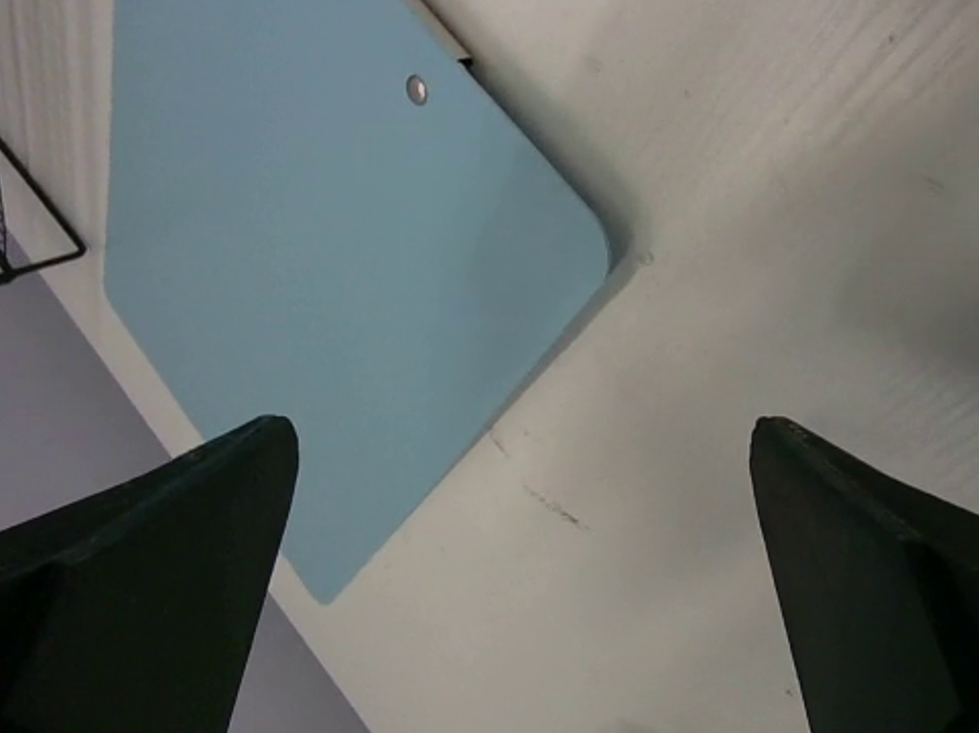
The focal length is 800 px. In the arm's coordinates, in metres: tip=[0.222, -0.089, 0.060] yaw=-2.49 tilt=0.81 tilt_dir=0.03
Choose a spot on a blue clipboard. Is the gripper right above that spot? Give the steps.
Blue clipboard: at (305, 252)
Spot straight below the gripper: (698, 320)
Error right in the image ≈ -0.164 m
Error up in the image ≈ -0.018 m (measured in the arm's xy plane; from this camera angle, the point appears above the landing spot)
Image right, in the arm's axes = (cos(yaw), sin(yaw)) = (cos(-2.49), sin(-2.49)) = (-0.795, -0.606)
Image up, in the arm's axes = (-sin(yaw), cos(yaw)) = (0.606, -0.795)
Move = error right × image right + error up × image up = -0.164 × (-0.795, -0.606) + (-0.018) × (0.606, -0.795) = (0.119, 0.114) m
Target = tip + move = (0.222, -0.089) + (0.119, 0.114) = (0.341, 0.025) m
Distance to move = √(0.119² + 0.114²) = 0.165 m
Lined up (within 0.02 m)? 0.165 ≥ 0.02, so no
